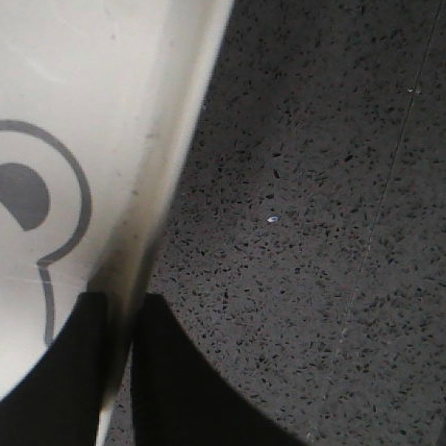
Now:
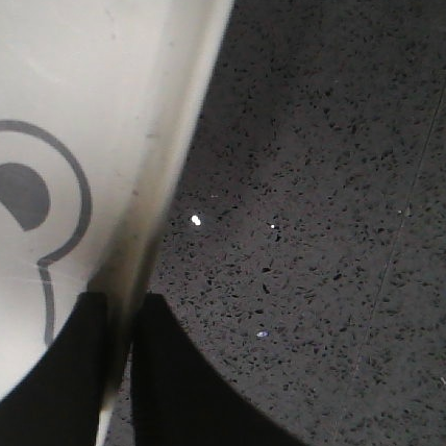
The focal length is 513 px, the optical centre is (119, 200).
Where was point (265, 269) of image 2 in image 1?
[275, 154]
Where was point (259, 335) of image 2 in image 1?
[270, 220]
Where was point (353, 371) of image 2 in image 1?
[365, 253]
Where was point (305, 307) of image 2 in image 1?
[316, 191]
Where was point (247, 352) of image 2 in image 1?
[258, 238]
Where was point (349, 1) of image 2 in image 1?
out of view
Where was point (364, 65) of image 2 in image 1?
out of view
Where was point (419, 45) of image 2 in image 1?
out of view
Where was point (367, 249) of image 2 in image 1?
[377, 130]
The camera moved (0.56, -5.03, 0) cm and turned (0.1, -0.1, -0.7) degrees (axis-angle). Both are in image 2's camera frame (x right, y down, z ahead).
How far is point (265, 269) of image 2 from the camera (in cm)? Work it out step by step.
Same point in image 1: (275, 154)
Lens distortion: small
Corrected for the turn = (275, 154) rotated by (-0.1, 0.1, 0.7) degrees = (277, 157)
Disparity in y = 157 - 269 = -112 px
Pixels from centre = 157 - 200 = -43 px
Depth = (focal length · move down - pixels from centre · move ahead) / disparity = (513 · (-5.03) - (-43) · 0) / (-112) = (-2580.39 - 0) / (-112) = -2580.39 / (-112) = 23.0 cm
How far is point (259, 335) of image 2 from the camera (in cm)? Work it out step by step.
Same point in image 1: (270, 220)
Lens distortion: small
Corrected for the turn = (270, 220) rotated by (-0.1, 0.1, 0.7) degrees = (271, 223)
Disparity in y = 223 - 335 = -112 px
Pixels from centre = 223 - 200 = 23 px
Depth = (focal length · move down - pixels from centre · move ahead) / disparity = (513 · (-5.03) - 23 · 0) / (-112) = (-2580.39 - 0) / (-112) = -2580.39 / (-112) = 23.0 cm
